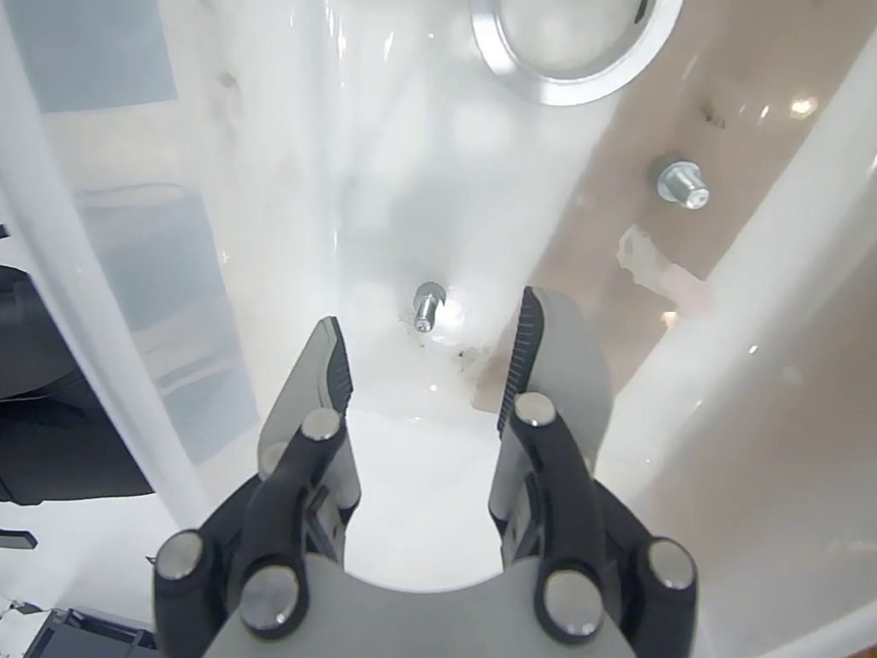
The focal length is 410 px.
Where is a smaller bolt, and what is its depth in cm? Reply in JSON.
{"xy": [426, 307], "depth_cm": 16.7}
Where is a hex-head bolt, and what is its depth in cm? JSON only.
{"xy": [682, 182], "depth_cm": 12.1}
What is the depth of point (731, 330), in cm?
16.6
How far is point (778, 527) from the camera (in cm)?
15.2
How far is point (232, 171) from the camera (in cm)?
14.5
